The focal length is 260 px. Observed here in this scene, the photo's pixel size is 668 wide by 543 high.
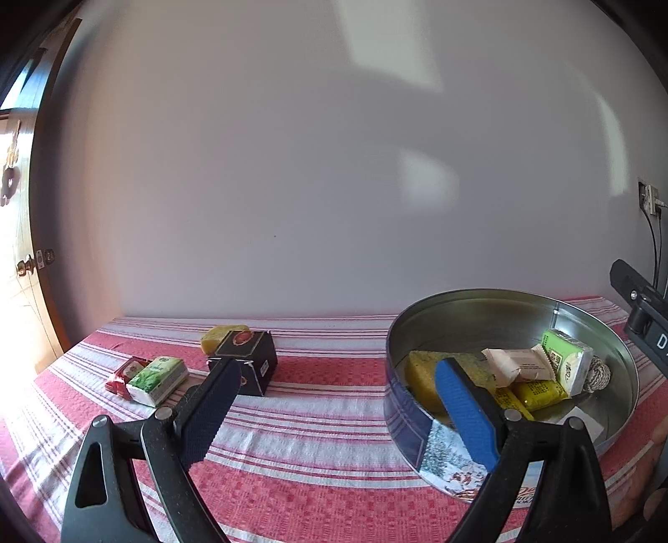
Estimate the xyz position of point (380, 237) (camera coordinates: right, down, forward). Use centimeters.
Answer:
(6.8, -7.4, 37.3)

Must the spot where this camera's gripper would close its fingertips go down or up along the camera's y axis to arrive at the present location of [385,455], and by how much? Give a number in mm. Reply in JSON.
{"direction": "down", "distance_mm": 93}

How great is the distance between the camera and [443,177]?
33.0 centimetres

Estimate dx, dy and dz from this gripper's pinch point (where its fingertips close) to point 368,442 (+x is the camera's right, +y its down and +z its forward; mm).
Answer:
(27, 89, 46)

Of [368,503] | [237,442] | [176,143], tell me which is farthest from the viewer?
[176,143]

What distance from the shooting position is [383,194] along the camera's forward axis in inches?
13.80

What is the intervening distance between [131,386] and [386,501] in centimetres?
27.7

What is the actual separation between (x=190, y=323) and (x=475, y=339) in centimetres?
47.2

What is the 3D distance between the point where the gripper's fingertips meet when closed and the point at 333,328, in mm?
251

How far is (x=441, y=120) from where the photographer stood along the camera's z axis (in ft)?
0.979

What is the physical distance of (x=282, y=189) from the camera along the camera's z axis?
36.3 centimetres

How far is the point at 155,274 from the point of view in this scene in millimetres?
439

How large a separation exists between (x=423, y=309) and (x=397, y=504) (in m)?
0.211

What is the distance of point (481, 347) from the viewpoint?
275mm

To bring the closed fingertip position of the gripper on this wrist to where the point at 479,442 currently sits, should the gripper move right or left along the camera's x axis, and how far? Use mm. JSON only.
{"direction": "right", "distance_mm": 47}

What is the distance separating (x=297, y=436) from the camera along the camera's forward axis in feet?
0.621

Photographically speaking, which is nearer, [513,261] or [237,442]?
[237,442]

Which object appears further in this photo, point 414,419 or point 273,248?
point 273,248

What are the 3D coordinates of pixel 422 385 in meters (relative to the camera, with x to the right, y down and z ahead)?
(0.063, 0.070, 0.166)

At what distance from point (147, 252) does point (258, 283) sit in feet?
0.883

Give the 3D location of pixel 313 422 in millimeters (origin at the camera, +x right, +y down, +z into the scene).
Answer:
(-19, 119, 204)

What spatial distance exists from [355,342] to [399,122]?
12.69 inches

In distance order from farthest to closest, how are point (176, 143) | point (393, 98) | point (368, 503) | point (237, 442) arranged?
1. point (176, 143)
2. point (393, 98)
3. point (237, 442)
4. point (368, 503)

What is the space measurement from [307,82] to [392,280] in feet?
1.126

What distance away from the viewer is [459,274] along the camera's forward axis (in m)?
0.375

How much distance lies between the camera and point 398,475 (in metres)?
0.142

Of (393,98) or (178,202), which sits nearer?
(393,98)
